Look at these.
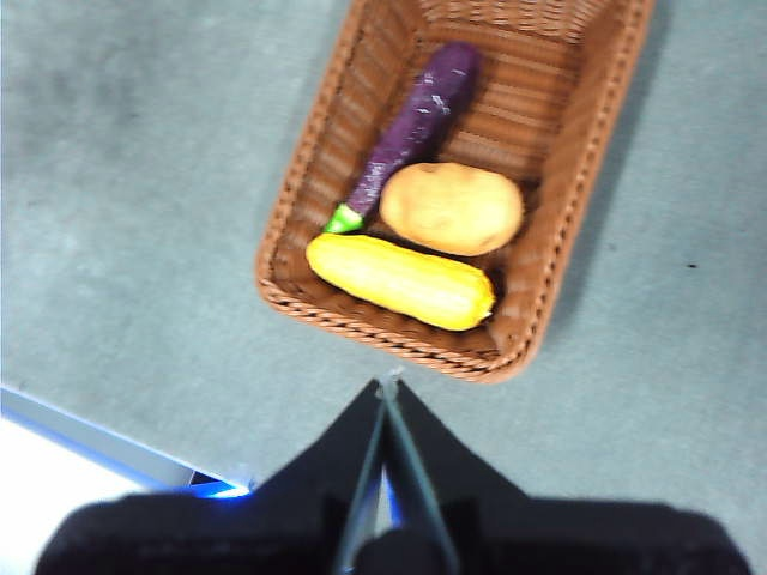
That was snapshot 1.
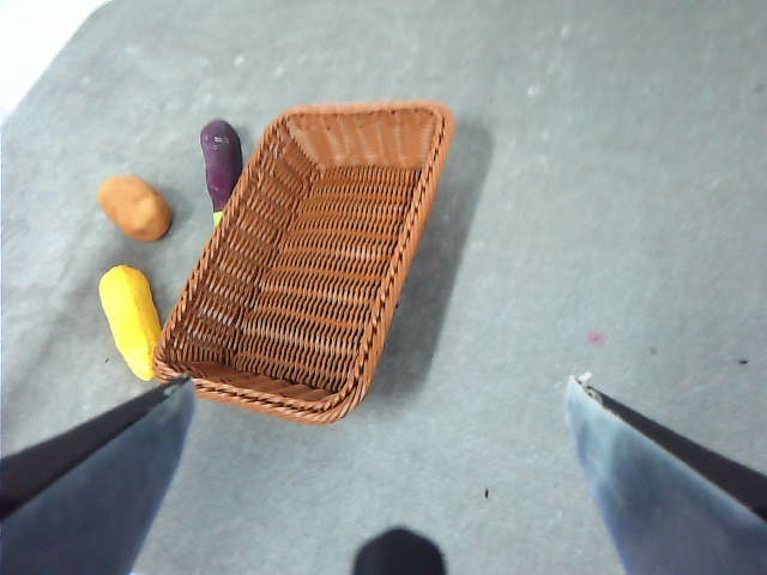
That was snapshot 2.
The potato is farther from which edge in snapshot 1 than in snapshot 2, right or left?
left

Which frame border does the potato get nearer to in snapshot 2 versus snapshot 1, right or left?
left

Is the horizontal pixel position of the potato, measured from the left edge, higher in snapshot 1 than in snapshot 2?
yes

